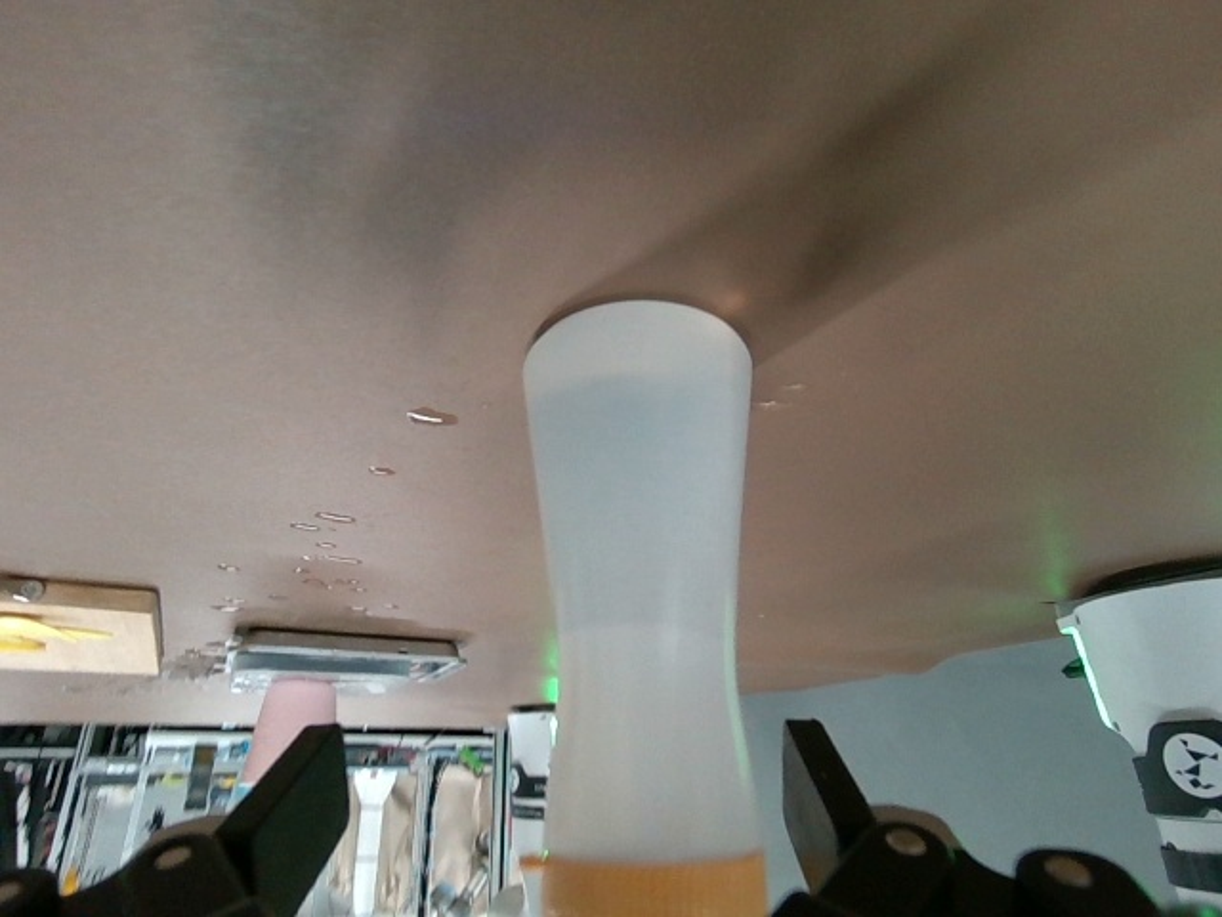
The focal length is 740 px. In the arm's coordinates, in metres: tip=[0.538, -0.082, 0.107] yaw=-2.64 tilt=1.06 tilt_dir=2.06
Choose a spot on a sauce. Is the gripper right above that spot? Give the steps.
Sauce: at (638, 631)
Spot straight below the gripper: (581, 296)
Gap right in the picture ≈ 0.016 m
Gap up in the picture ≈ -0.014 m
Picture right, in the arm's axes = (cos(yaw), sin(yaw)) = (cos(-2.64), sin(-2.64)) = (-0.877, -0.481)
Picture up, in the arm's axes = (-sin(yaw), cos(yaw)) = (0.481, -0.877)
Move = gap right · picture right + gap up · picture up = 0.016 · (-0.877, -0.481) + (-0.014) · (0.481, -0.877) = (-0.021, 0.005) m
New position = tip + move = (0.538, -0.082) + (-0.021, 0.005) = (0.517, -0.077) m
Distance to move = √((-0.021)² + 0.005²) = 0.022 m
Lined up (within 0.02 m)? 0.022 ≥ 0.02, so no
